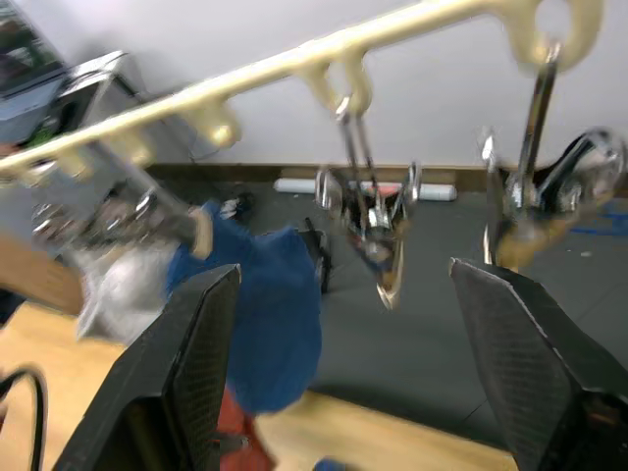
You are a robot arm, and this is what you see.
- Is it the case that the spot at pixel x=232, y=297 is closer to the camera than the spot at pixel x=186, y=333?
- no
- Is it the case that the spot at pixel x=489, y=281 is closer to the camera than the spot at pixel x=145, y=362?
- no
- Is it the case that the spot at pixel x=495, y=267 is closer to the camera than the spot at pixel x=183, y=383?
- no
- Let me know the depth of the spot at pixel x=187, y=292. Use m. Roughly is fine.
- 0.08 m
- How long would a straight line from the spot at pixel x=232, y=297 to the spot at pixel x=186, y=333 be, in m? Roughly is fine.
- 0.03 m
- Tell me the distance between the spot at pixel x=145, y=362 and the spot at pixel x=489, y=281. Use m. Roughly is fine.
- 0.07 m
